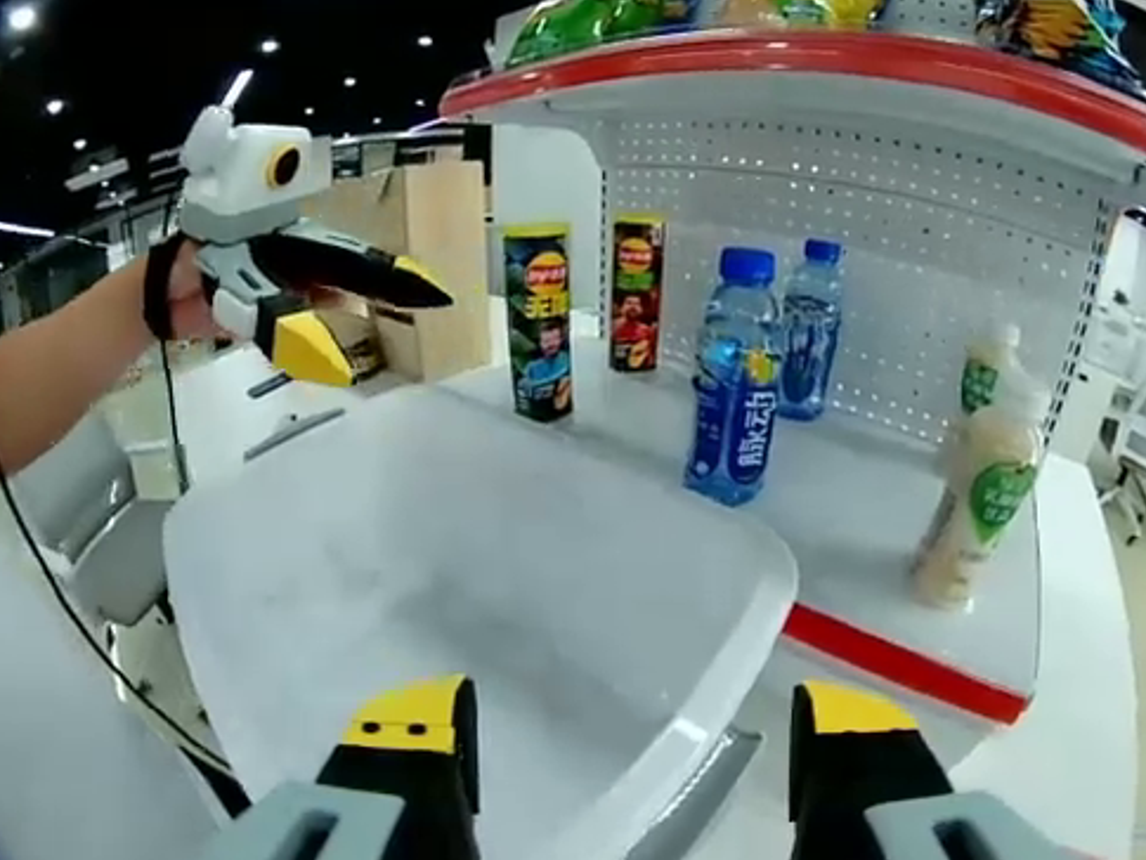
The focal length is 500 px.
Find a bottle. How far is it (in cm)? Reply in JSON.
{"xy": [740, 348], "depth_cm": 34.6}
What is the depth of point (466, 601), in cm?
47.4
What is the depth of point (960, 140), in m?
0.392
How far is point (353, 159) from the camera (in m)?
5.362
